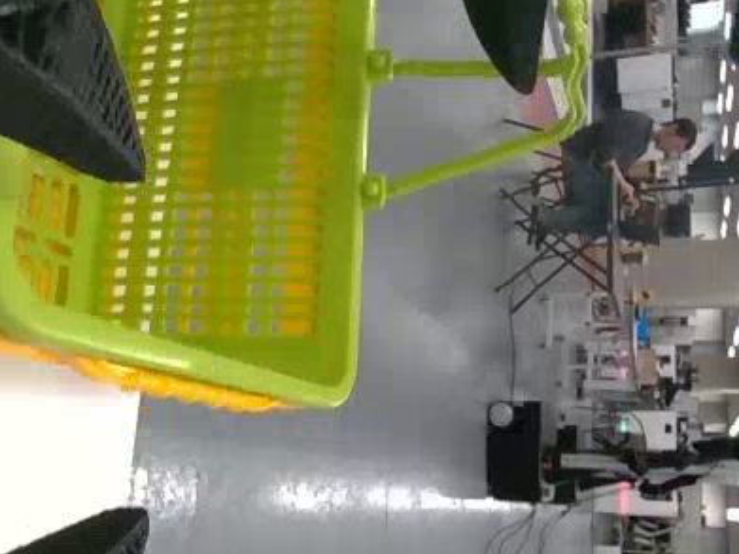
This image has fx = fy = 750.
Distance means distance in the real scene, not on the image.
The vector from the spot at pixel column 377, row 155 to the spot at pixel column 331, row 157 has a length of 258 centimeters.
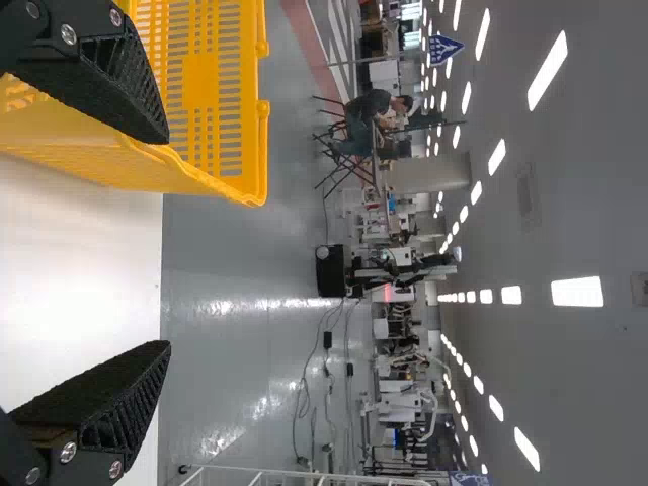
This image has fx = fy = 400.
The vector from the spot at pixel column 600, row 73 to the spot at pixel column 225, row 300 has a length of 346 centimeters.
